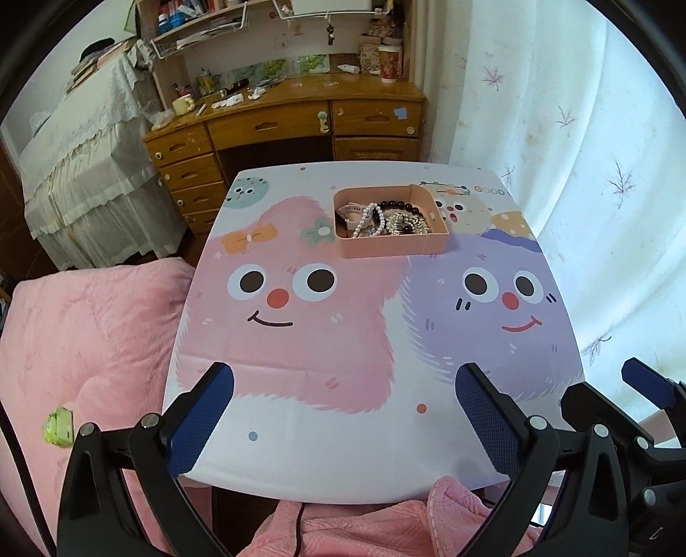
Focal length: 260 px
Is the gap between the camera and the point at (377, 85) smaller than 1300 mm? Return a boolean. True
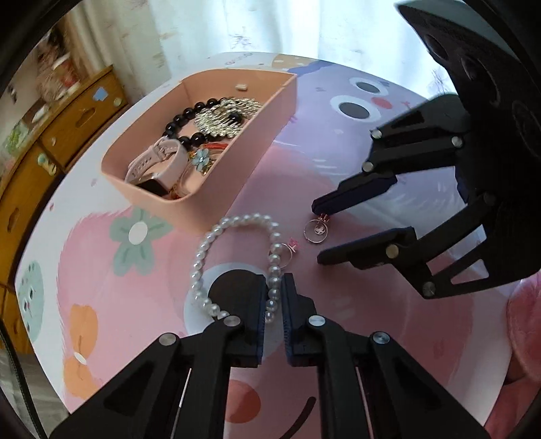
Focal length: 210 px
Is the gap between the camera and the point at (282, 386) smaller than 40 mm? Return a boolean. False
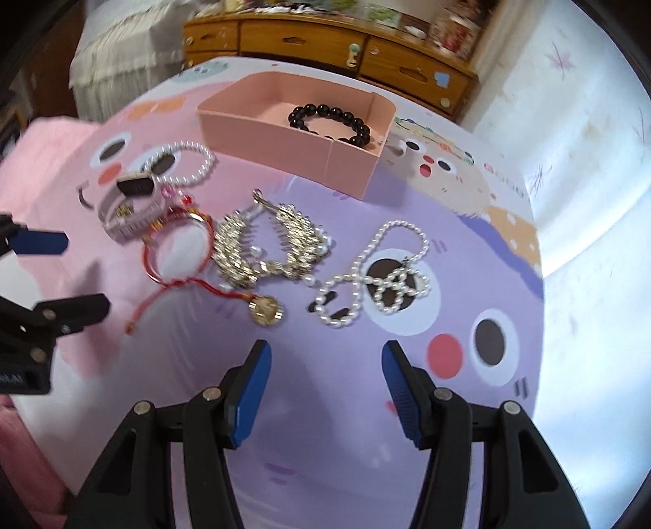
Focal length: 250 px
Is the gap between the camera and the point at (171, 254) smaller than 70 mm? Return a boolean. False
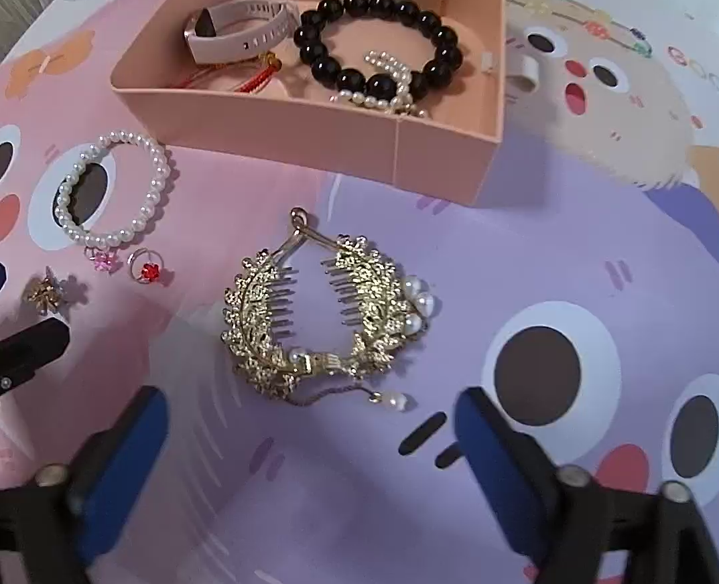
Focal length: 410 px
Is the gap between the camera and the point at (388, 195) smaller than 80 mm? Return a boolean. False
